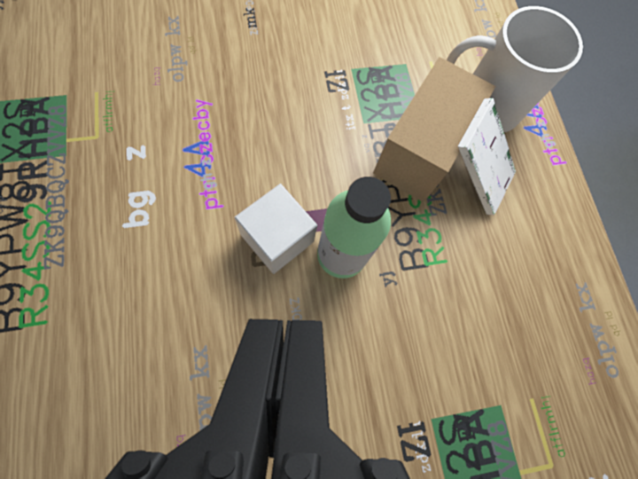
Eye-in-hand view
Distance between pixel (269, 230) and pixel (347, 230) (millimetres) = 91 millimetres
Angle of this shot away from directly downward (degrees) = 18 degrees
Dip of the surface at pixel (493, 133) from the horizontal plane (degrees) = 48 degrees
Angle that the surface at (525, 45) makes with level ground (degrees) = 90 degrees
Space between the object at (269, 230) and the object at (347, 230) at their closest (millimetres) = 5 millimetres
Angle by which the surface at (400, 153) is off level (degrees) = 90 degrees
